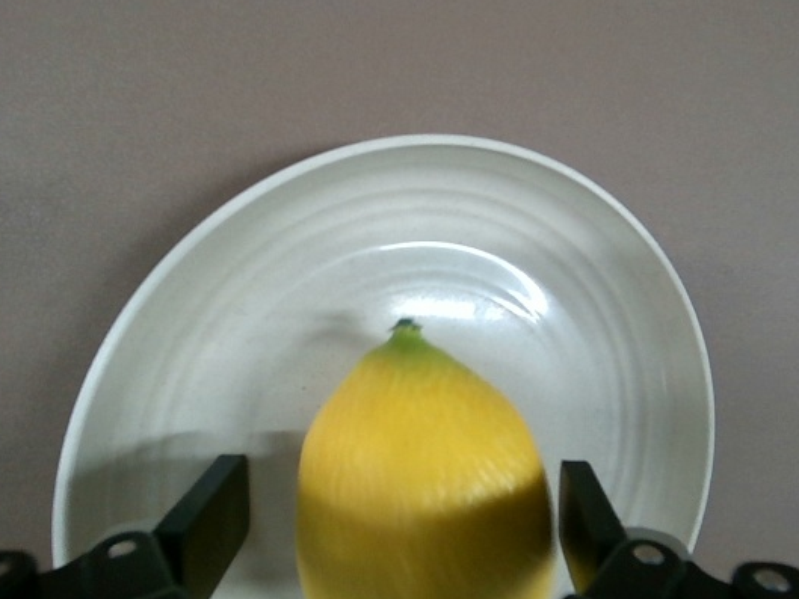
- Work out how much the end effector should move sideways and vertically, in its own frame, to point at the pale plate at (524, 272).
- right 4 cm, up 6 cm
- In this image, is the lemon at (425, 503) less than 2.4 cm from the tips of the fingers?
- no
